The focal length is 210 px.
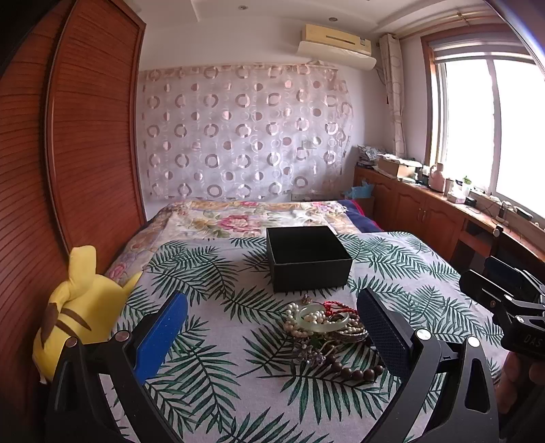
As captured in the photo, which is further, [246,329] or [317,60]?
[317,60]

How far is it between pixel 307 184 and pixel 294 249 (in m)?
1.952

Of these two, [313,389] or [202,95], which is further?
[202,95]

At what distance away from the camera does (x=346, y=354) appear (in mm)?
220

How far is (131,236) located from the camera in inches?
42.11

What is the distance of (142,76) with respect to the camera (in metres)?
1.447

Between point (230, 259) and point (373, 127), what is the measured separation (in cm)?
246.5

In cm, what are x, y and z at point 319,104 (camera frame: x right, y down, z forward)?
(50.0, -134.8, 188.9)

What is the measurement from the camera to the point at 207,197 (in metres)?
2.174

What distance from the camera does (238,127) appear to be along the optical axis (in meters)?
1.912

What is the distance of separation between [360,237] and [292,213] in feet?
3.057

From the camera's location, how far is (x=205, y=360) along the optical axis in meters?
0.211

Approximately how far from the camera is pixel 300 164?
216.6cm

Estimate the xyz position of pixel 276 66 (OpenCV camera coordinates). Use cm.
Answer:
(4.0, -170.5, 166.2)

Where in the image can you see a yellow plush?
(78,314)

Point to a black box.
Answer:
(308, 257)

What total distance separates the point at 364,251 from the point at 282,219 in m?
0.912

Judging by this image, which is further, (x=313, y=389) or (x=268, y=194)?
(x=268, y=194)

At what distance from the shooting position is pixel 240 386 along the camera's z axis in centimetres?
18.3

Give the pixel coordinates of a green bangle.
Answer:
(322, 317)
